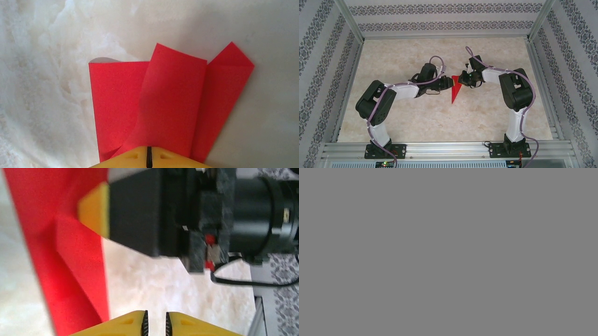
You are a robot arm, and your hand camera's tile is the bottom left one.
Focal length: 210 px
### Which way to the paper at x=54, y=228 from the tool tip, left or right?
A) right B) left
B

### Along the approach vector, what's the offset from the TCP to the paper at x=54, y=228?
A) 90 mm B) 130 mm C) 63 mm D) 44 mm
C

